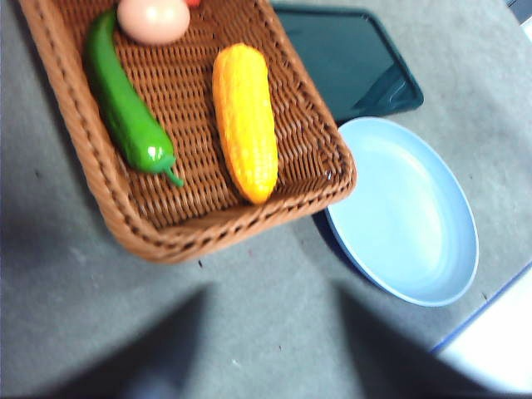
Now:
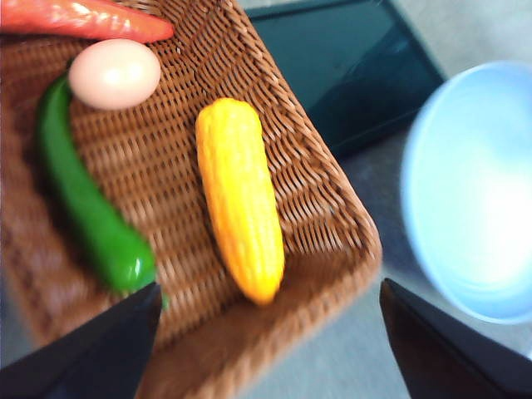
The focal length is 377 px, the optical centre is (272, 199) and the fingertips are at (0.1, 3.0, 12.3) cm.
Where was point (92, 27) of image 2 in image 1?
out of view
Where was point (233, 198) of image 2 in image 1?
[242, 115]
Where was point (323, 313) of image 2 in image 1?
[308, 204]
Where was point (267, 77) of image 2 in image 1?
[275, 37]
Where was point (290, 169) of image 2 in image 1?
[288, 112]
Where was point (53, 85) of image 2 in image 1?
[103, 14]
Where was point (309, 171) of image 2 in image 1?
[303, 113]
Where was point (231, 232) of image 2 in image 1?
[237, 141]
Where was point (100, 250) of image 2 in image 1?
[132, 130]
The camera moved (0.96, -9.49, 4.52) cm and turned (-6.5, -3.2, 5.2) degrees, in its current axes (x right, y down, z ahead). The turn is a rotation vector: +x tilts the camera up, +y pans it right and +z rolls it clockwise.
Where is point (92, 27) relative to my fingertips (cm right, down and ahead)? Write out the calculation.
In image 1: out of view, so can't triangulate
Estimated depth ~ 25.8 cm
Right of the camera = (x - centre x) * depth / focal length = (92 - 272) * 25.8 / 377 = -12.3 cm
Down from the camera = (y - centre y) * depth / focal length = (27 - 199) * 25.8 / 377 = -11.8 cm
From the fingertips = (right, down, depth) - fingertips = (-12.3, -11.8, 25.8) - (0.1, 3.0, 12.3) = (-12.4, -14.8, 13.5) cm
Is that point where the fingertips would close? no
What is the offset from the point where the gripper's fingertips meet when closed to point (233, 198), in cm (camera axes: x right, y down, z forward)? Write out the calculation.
In image 1: (242, 115)
Lens distortion: small
With the camera's turn undone = (242, 115) rotated by (6.5, 3.2, -5.2) degrees = (253, 71)
Disparity in y = 71 - 198 = -127 px
Pixels from centre = 71 - 199 = -128 px
Depth = (focal length * move down - pixels from centre * move ahead) / disparity = (377 * (-9.49) - (-128) * 4.52) / (-127) = (-3577.73 - (-578.56)) / (-127) = -2999.17 / (-127) = 23.6 cm
Right of the camera = (x - centre x) * depth / focal length = (233 - 272) * 23.6 / 377 = -2.4 cm
Down from the camera = (y - centre y) * depth / focal length = (198 - 199) * 23.6 / 377 = -0.1 cm
From the fingertips = (right, down, depth) - fingertips = (-2.4, -0.1, 23.6) - (0.1, 3.0, 12.3) = (-2.5, -3.1, 11.3) cm
Is that point where the fingertips would close? no
